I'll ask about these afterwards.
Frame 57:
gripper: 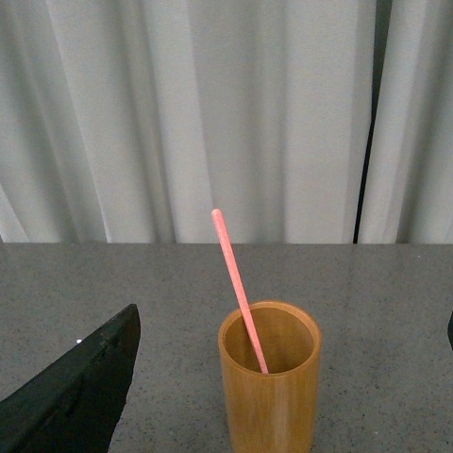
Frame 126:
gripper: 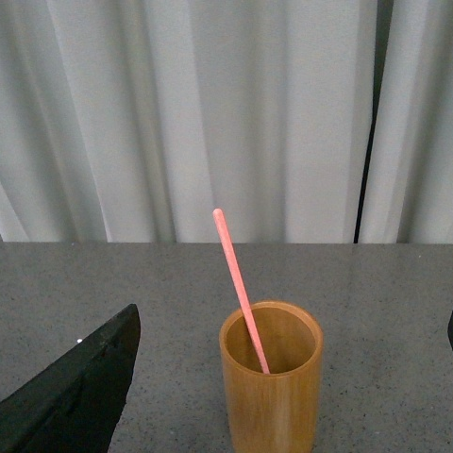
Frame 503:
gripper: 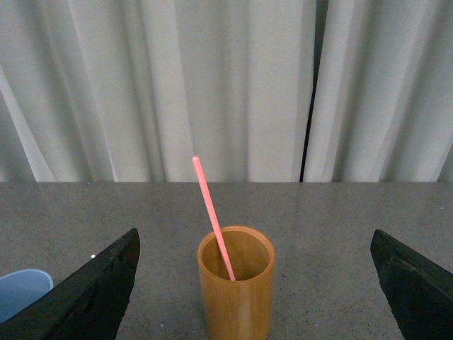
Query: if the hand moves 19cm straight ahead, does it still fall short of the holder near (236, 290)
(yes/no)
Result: no
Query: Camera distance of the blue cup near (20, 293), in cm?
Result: The depth is 30.9cm.
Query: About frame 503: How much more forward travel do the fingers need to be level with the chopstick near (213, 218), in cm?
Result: The chopstick near (213, 218) is 17.1cm ahead.
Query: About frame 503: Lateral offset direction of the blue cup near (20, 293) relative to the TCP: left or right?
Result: From what I can see, left.
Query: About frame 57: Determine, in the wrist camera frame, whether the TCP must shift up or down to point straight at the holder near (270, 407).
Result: Down, in the image.
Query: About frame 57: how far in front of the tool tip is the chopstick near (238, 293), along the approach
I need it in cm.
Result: Around 17.2cm forward.
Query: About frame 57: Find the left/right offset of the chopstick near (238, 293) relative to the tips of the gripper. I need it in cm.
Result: 2.3cm left, roughly.
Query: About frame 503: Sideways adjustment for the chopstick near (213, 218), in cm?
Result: Roughly 2.4cm left for the chopstick near (213, 218).
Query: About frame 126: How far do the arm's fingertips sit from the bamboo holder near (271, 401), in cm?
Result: The gap is 20.3cm.
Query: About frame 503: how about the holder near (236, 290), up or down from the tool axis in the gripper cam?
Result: Nudge it down.
